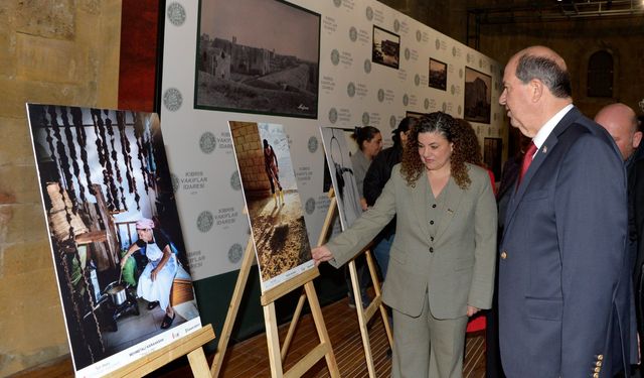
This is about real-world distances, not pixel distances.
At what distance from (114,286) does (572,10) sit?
1509 cm

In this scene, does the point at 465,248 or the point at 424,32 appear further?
the point at 424,32

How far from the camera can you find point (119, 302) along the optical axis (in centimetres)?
174

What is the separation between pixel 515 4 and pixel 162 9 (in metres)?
12.2

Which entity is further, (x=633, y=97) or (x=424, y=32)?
(x=633, y=97)

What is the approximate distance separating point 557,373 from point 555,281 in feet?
0.96

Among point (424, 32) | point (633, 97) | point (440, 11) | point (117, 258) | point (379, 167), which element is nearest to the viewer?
point (117, 258)

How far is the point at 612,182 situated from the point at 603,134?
18 cm

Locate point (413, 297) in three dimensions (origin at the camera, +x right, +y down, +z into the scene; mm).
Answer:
(452, 539, 2705)

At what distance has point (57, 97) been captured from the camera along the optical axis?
11.1 ft

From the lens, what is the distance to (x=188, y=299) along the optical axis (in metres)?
2.03

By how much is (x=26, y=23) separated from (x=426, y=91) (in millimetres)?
5070

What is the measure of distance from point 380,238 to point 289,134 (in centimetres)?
118

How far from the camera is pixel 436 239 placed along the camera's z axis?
8.64ft

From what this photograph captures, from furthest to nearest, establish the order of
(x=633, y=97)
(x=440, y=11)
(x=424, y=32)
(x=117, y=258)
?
(x=633, y=97), (x=440, y=11), (x=424, y=32), (x=117, y=258)

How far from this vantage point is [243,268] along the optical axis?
2.67m

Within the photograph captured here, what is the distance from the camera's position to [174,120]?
3490 mm

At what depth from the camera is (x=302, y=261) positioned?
2.83m

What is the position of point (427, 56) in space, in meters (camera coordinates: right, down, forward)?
(1.37, -1.72, 7.10)

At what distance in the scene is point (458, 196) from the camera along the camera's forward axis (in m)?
2.62

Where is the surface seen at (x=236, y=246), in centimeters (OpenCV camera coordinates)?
(-63, 43, 405)

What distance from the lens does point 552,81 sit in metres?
1.73
